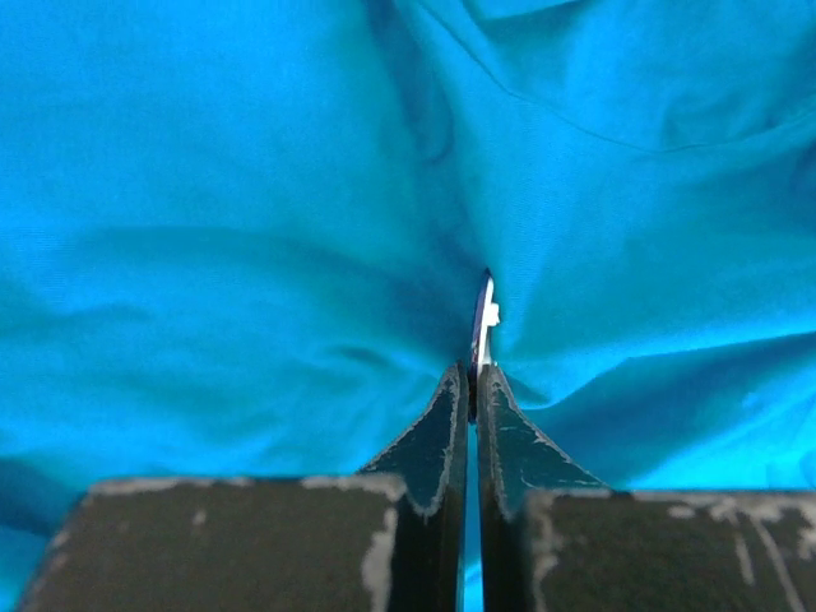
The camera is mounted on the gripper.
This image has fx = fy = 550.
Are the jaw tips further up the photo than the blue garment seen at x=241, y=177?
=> No
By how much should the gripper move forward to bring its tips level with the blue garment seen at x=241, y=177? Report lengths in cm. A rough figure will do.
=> Around 5 cm
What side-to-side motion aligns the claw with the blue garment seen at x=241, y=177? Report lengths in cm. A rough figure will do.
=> Left by 7 cm
